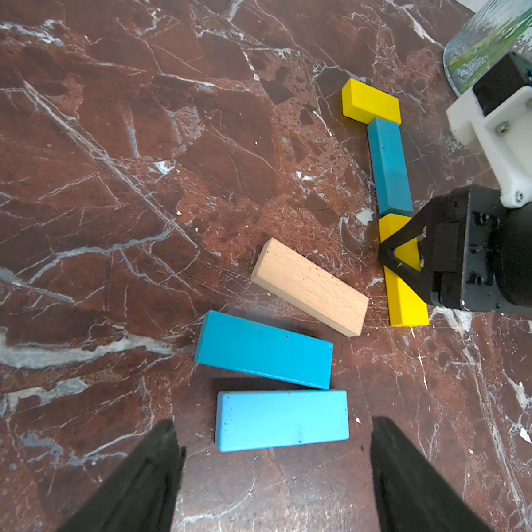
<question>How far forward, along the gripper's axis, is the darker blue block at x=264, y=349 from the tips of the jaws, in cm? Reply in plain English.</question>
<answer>To be level with the darker blue block at x=264, y=349, the gripper must still advance 8.3 cm.</answer>
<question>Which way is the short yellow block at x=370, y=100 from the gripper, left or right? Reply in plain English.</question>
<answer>Compared with the jaws, the short yellow block at x=370, y=100 is off to the right.</answer>
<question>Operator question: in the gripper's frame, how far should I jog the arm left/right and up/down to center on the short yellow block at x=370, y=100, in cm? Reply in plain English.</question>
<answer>Aligning the claw with the short yellow block at x=370, y=100 in gripper coordinates takes 9.5 cm to the right and 9.1 cm up.</answer>
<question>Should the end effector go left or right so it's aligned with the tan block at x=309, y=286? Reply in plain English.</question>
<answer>In the photo, the tan block at x=309, y=286 is found to the right of the gripper.</answer>
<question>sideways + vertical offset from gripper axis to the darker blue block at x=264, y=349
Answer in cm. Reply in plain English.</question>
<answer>Aligning the claw with the darker blue block at x=264, y=349 in the end effector's frame takes 0.5 cm to the left and 4.1 cm down.</answer>
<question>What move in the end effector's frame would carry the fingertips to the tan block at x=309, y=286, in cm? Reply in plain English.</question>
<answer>In the gripper's frame, the offset from the fingertips to the tan block at x=309, y=286 is 2.6 cm to the right, 2.1 cm down and 12.1 cm forward.</answer>
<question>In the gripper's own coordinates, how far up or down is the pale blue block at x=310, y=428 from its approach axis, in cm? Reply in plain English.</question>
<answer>The TCP, moving up or down in the gripper's frame to center on the pale blue block at x=310, y=428, needs to go 8.3 cm down.</answer>
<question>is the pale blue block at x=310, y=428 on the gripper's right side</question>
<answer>yes</answer>
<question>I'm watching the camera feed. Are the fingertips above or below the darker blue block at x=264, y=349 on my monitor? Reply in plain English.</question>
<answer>The fingertips appear below the darker blue block at x=264, y=349 in the camera image.</answer>
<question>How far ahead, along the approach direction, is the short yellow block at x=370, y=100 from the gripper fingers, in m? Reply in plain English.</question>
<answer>The gripper's remaining advance to be level with the short yellow block at x=370, y=100 is 0.263 m.</answer>
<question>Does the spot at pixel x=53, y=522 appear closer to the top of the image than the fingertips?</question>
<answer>No.</answer>
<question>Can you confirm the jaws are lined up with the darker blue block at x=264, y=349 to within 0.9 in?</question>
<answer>no</answer>
